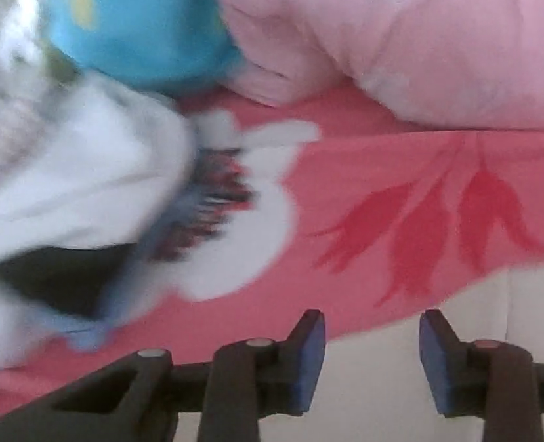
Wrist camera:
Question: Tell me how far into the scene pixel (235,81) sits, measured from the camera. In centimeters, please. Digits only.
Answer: 44.5

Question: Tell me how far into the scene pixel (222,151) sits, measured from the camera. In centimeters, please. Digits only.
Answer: 41.9

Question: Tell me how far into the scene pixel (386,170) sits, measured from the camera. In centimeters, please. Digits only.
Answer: 32.1

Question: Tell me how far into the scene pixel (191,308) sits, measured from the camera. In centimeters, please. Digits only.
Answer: 33.4

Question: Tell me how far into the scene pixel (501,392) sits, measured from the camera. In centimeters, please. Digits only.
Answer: 7.3

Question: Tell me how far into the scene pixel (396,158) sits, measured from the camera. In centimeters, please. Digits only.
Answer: 32.0

